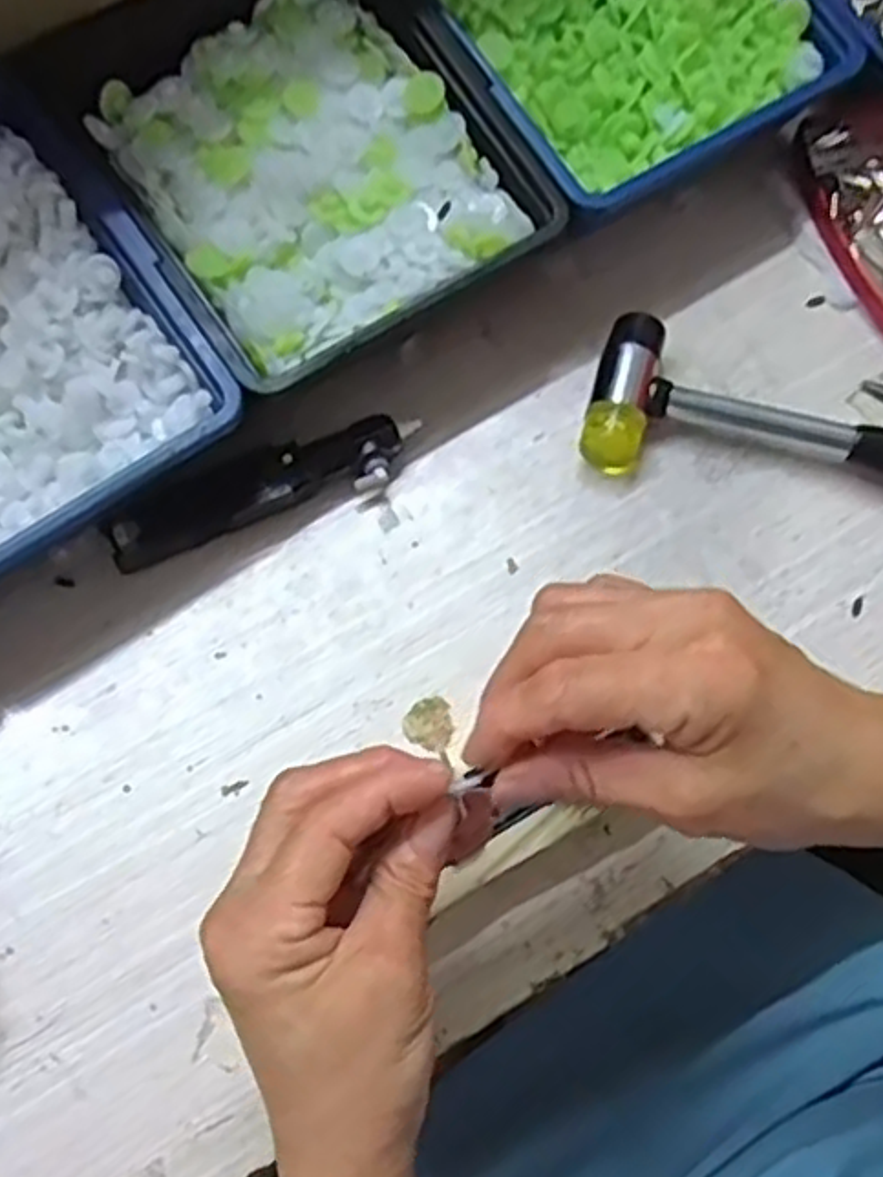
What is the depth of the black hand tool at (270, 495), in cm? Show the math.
Edges: (109, 539), (404, 440)
Real size across the line of sight ≈ 12.2 cm
Apparent size = √((404 − 109)² + (539 − 440)²) = 311 px
Focal length ≈ 1030 px
Depth = focal length × real size / apparent size = 1030 × 12.2 / 311 = 40.4 cm
